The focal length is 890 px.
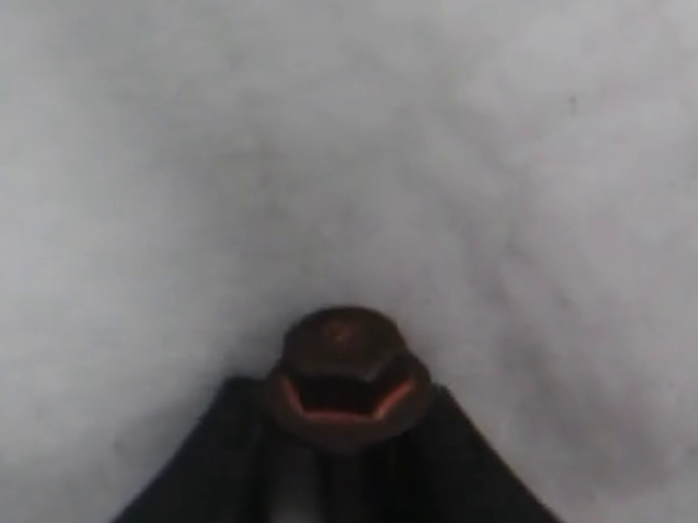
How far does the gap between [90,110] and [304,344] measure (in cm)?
3.7

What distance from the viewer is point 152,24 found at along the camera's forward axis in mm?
94

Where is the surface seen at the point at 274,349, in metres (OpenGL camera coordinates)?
(-0.010, -0.011, -0.115)

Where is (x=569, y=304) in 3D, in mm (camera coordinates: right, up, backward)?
(30, -6, -122)

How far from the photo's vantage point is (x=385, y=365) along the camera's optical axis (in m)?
0.103

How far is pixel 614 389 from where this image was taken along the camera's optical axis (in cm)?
13.0

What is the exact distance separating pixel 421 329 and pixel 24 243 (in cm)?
5.1

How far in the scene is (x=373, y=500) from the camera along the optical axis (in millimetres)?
109

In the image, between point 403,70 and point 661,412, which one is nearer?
point 403,70

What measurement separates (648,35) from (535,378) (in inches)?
1.92

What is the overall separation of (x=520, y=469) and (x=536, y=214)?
1.60 inches

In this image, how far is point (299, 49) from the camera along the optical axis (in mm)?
99

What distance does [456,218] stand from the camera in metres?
0.113

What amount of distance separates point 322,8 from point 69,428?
62 millimetres

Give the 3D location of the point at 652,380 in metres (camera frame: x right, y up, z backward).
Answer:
(0.044, -0.017, -0.131)

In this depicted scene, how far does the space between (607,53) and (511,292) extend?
0.033m

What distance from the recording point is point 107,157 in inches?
3.93

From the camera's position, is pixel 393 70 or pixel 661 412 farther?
pixel 661 412

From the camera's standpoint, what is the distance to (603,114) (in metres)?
0.111

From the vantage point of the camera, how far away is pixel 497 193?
0.112 m

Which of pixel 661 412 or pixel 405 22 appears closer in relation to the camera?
pixel 405 22
